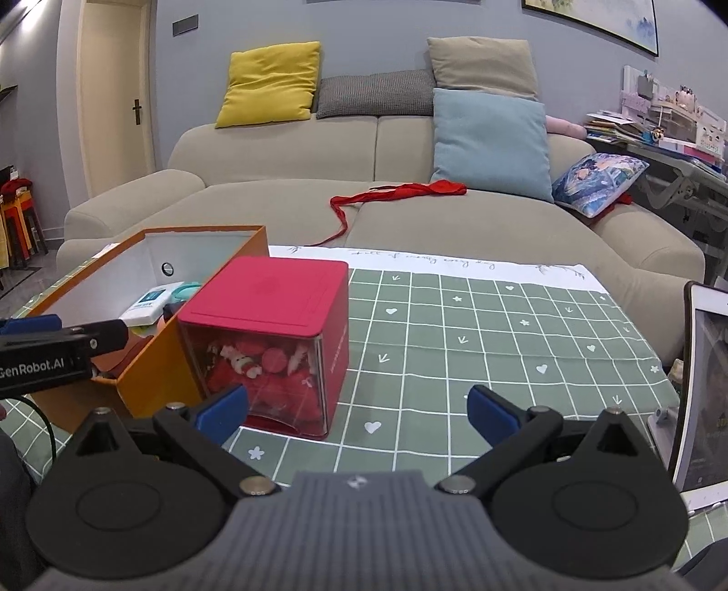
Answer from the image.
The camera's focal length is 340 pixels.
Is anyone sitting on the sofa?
No, nobody is sitting on the sofa.
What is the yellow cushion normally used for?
Resting or leaning on.
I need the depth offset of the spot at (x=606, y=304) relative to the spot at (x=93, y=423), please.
~39.1 cm
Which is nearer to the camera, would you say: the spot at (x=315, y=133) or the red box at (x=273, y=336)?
The red box at (x=273, y=336)
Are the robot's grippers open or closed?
The view doesn't show clearly whether the grippers are open or closed.
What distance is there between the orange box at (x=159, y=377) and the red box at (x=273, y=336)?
~9.4 cm
